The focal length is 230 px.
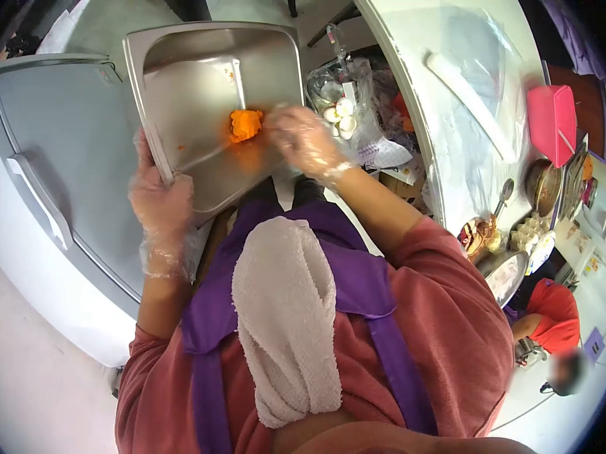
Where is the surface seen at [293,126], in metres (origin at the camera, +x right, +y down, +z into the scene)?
(-0.012, -0.141, 0.304)

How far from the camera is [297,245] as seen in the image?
0.188 m

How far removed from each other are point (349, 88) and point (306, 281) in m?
0.541

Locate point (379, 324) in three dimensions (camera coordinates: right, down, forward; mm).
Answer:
(65, 81, 174)

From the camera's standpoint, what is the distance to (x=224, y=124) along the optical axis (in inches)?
17.10

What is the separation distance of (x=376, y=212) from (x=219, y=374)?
0.289 metres

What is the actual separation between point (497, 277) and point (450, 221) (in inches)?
13.82

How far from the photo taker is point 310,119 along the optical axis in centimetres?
31.3

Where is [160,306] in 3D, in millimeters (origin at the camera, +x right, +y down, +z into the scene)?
(-173, 97, 233)

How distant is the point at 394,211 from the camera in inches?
12.94

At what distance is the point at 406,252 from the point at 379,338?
0.178 meters

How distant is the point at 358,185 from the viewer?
329 mm

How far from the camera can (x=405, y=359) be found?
0.145 meters

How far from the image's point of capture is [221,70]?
0.373 m

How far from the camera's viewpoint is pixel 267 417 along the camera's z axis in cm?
11.0

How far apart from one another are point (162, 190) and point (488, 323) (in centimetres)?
34.7

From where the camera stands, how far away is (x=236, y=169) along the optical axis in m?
0.478
